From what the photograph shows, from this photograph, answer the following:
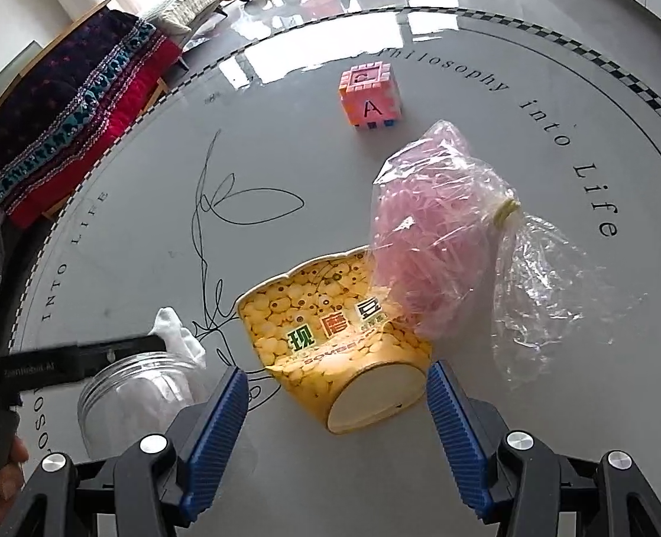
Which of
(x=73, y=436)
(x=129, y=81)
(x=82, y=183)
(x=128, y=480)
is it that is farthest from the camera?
(x=129, y=81)

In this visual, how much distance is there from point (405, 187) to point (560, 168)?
0.13m

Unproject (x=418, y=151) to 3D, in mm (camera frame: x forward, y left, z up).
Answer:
(164, -42, 56)

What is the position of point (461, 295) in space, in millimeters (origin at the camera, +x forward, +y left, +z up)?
(144, -54, -11)

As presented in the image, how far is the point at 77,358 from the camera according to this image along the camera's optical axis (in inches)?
5.24

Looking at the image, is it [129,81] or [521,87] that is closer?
[521,87]

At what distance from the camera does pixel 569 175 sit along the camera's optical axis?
0.623ft

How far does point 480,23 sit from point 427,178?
0.981 ft

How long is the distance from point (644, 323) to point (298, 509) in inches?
8.00

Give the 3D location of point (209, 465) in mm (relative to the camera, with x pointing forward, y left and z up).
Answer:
(75, 30, -47)

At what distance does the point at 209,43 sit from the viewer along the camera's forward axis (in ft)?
6.27

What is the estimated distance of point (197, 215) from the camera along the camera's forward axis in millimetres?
293

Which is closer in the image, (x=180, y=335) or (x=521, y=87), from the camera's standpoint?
(x=180, y=335)

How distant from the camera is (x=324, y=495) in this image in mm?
153

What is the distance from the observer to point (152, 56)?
1451 mm

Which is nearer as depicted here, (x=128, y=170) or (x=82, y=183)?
(x=128, y=170)

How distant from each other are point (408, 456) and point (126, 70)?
1.83 m

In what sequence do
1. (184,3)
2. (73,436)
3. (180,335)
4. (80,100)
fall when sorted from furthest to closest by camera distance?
(184,3) > (80,100) > (73,436) > (180,335)

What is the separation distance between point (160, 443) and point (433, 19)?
1.453 feet

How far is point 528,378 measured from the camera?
0.15 meters

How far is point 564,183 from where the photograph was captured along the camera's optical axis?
18.9 cm

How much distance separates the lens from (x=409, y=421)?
0.16 metres

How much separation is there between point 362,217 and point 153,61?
1857 millimetres
